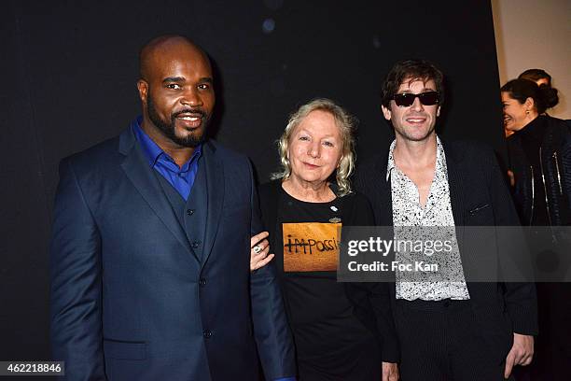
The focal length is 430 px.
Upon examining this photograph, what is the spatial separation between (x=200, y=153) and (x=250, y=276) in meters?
0.62

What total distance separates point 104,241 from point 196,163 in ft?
1.61

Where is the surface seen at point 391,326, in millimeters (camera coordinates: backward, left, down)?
(-2248, -558, 715)

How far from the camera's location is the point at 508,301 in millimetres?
2344

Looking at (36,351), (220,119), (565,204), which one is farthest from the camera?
(565,204)

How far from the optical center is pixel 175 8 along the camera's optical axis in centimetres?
235

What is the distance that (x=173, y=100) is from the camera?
1.64 m

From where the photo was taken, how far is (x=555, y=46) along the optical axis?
6.25 metres

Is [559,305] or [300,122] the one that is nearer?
[300,122]

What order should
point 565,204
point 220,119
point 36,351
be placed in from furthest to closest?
point 565,204 → point 220,119 → point 36,351

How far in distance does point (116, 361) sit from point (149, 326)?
0.17 m

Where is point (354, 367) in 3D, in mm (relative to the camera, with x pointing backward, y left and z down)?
(-2160, -347, 895)

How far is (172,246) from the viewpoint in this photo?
158 cm

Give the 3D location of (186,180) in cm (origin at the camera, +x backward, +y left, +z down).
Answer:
(-176, 41, -4)

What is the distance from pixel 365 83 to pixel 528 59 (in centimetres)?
456

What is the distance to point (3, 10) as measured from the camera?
2.01 metres

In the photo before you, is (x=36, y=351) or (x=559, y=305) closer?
(x=36, y=351)

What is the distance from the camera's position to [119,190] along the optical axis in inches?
62.0

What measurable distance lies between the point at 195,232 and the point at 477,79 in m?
2.56

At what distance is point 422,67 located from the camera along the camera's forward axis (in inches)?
95.2

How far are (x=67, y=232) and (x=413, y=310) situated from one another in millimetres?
1710

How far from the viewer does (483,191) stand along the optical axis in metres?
2.32

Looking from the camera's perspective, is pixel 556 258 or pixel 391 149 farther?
pixel 556 258
